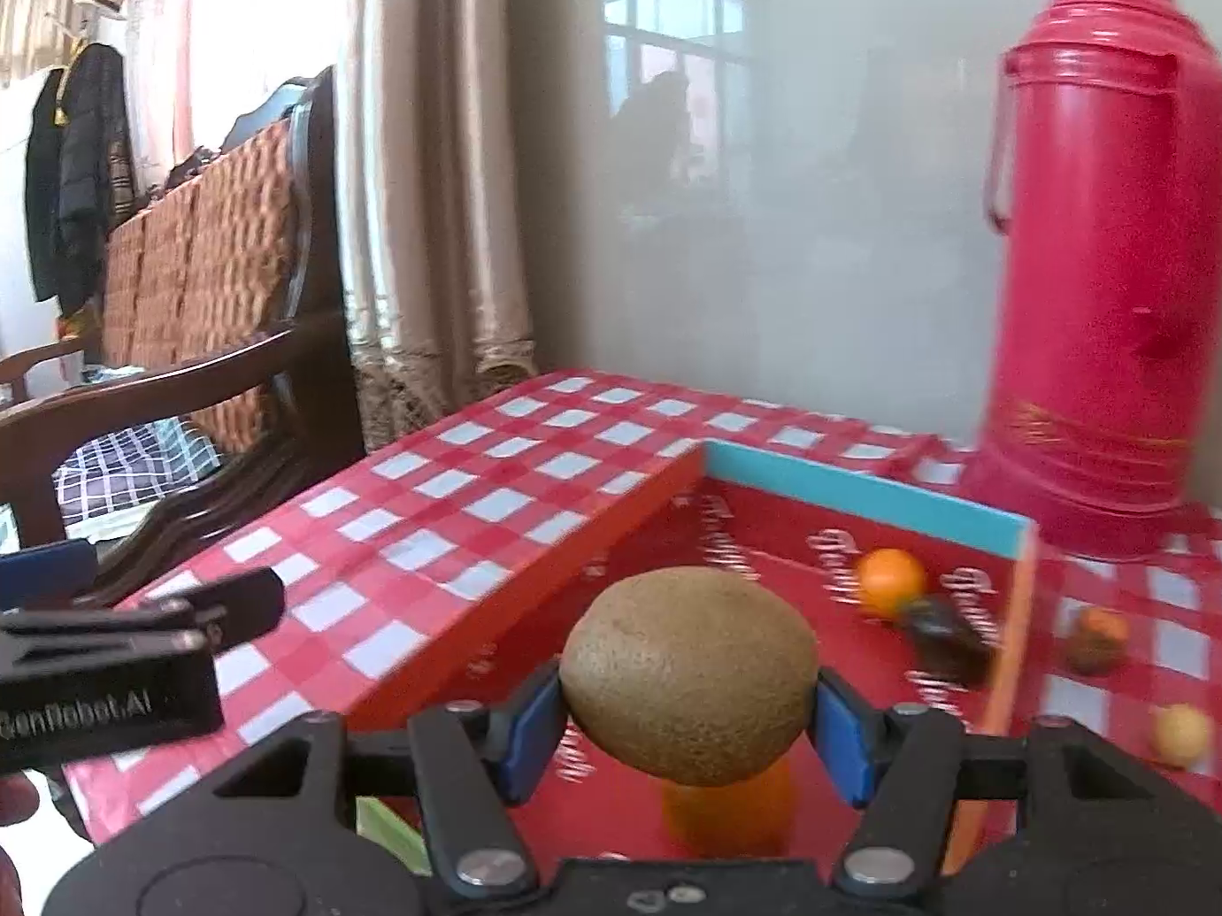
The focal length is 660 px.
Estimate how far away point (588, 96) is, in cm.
54.2
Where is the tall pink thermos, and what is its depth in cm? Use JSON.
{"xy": [1112, 277], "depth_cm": 26.8}
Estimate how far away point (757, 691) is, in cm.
11.0
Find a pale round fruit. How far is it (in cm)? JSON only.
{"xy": [1183, 733], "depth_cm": 19.6}
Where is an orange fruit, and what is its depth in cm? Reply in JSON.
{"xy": [732, 817], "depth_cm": 18.0}
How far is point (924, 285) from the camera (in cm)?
46.9
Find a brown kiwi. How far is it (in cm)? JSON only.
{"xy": [689, 673], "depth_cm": 11.0}
